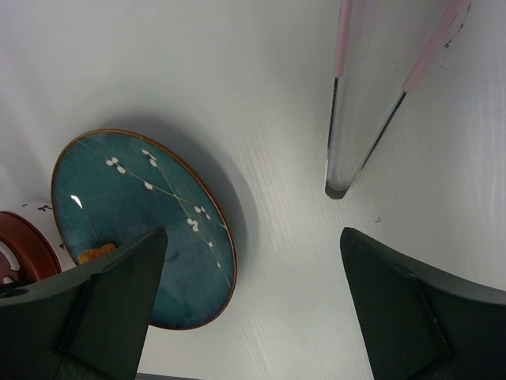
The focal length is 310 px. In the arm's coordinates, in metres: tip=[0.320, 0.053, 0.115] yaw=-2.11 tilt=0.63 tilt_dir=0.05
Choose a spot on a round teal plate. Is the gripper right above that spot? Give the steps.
Round teal plate: pixel (120, 186)
Spot straight below the gripper: (304, 174)
Offset right in the image: about -0.180 m
Offset up in the image: about -0.027 m
Image right, in the arm's axes = (cos(yaw), sin(yaw)) = (cos(-2.11), sin(-2.11)) = (-0.513, -0.858)
Image up, in the arm's axes = (-sin(yaw), cos(yaw)) = (0.858, -0.513)
Move = offset right * image right + offset up * image up = -0.180 * (-0.513, -0.858) + (-0.027) * (0.858, -0.513) = (0.069, 0.168) m
New position = tip + move = (0.320, 0.053) + (0.069, 0.168) = (0.389, 0.221) m
Length of the move = sqrt(0.069^2 + 0.168^2) = 0.182 m
Lined up (within 0.02 m)? 0.182 >= 0.02, so no
